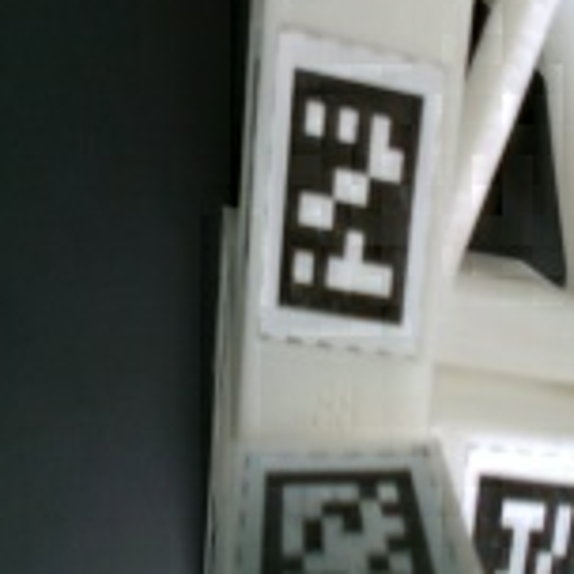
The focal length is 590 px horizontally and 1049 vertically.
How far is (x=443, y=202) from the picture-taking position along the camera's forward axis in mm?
91

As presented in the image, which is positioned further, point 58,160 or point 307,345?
point 58,160

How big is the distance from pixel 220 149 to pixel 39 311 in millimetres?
62

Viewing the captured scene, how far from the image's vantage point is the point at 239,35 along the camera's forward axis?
0.585ft

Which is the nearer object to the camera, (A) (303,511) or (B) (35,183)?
(A) (303,511)

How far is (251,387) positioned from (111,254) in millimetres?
104

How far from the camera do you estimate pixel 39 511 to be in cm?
19.2

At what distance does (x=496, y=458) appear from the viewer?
0.320 feet

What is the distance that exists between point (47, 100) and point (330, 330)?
0.118 meters

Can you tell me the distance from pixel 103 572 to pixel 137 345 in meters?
0.046

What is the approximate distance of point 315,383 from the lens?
9.3 cm

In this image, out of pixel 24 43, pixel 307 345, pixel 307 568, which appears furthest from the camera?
pixel 24 43

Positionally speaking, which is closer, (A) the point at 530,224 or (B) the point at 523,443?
(B) the point at 523,443

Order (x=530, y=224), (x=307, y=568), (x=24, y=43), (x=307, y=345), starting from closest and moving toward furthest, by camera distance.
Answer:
(x=307, y=568) → (x=307, y=345) → (x=24, y=43) → (x=530, y=224)

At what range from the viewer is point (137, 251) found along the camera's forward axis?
0.604 ft

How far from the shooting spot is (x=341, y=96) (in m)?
0.087

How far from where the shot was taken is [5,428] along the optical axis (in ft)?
0.615

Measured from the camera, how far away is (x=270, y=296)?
0.296 ft

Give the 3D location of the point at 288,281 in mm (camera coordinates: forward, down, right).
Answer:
(90, 0, 0)

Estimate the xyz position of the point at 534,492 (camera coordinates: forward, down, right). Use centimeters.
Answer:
(9.9, 1.9, 4.2)

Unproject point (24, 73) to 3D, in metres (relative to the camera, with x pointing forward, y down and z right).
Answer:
(0.174, -0.034, -0.075)

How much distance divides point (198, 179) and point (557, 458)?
0.116 metres
